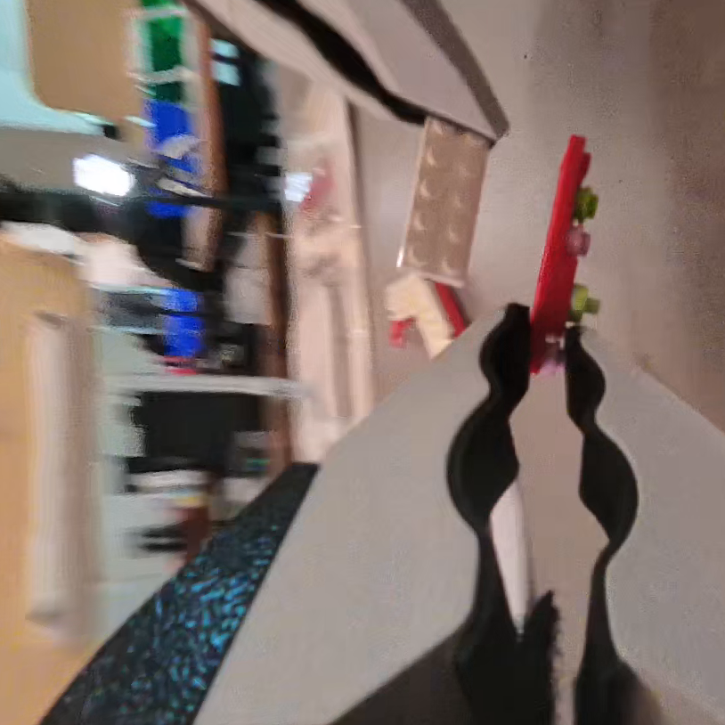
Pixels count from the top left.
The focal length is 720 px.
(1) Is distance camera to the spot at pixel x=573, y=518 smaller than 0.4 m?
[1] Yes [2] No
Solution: [1]
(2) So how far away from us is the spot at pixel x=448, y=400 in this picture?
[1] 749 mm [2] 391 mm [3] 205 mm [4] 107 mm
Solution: [4]
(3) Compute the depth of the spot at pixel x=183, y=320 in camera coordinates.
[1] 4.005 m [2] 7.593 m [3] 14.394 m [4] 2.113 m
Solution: [1]
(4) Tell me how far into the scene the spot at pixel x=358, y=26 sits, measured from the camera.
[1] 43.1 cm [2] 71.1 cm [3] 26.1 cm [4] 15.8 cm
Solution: [4]
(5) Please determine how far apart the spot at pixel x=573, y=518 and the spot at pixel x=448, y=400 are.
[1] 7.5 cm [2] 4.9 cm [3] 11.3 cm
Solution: [3]
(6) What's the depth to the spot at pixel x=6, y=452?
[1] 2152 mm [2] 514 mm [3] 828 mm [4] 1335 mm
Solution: [2]
